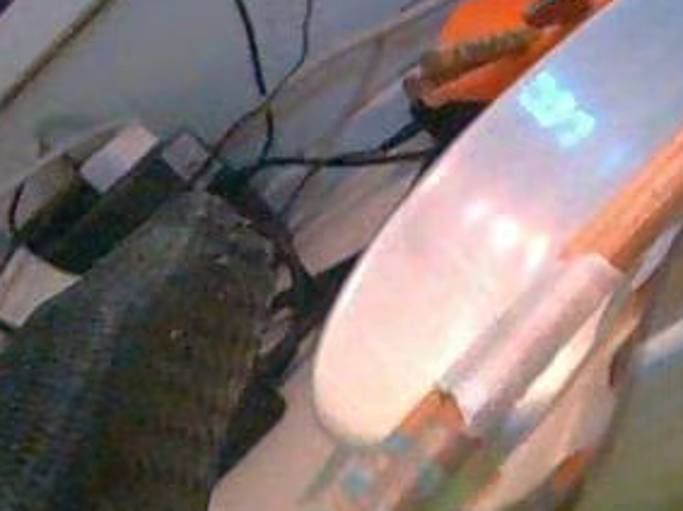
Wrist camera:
What's the z-distance of the surface at (324, 20) from the camera? [centimetres] Digits only.
Answer: 60.0
Does the surface at (597, 280) or the surface at (416, 249) sit farther from the camera?
Answer: surface at (416, 249)
What's the depth to the surface at (25, 362)? [centimetres] Digits only.
Answer: 7.6
Tell me if the surface at (452, 222) is nearer to the camera than 40 cm. Answer yes or no.
Answer: yes
Find the depth of the surface at (676, 157). [centimetres] Digits only.
Answer: 16.6
Camera-to-surface at (61, 194) range? [centimetres] Digits only.
Answer: 63.1
Checking: how far is the surface at (452, 222) from the surface at (25, 362)? [centimetres] Digits only.
Answer: 16.6
